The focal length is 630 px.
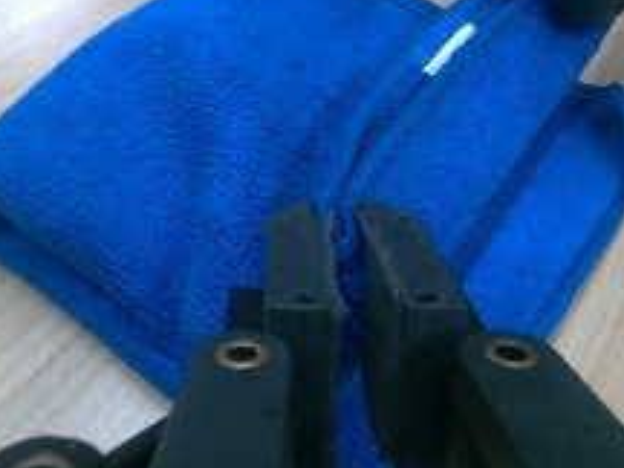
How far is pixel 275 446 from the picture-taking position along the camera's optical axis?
2.22 inches

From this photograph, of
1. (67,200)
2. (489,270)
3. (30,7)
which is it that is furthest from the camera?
(30,7)

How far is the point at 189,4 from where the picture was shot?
0.171 m

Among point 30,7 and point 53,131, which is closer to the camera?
point 53,131

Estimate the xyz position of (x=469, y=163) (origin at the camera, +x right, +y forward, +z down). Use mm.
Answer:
(37, 152, -17)

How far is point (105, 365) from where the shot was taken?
0.476 ft

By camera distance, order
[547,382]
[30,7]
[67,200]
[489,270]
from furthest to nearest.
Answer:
[30,7], [489,270], [67,200], [547,382]

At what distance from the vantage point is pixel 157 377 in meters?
0.132

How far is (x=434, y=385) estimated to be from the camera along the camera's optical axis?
0.076 m

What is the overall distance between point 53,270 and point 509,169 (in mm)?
115

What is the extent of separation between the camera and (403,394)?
76 millimetres

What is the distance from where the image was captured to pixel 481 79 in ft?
0.534

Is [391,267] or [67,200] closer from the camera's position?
[391,267]

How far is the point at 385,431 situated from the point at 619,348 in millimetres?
110

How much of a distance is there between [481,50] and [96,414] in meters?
0.130

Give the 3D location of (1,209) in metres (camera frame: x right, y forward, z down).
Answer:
(-0.069, 0.134, -0.005)

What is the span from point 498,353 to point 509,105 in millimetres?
107

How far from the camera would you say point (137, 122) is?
14.7cm

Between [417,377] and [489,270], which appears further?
[489,270]

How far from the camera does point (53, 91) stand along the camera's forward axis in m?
0.146

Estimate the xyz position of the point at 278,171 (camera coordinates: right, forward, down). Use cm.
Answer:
(-0.8, 14.4, -1.4)

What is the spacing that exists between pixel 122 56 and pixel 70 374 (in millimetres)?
79
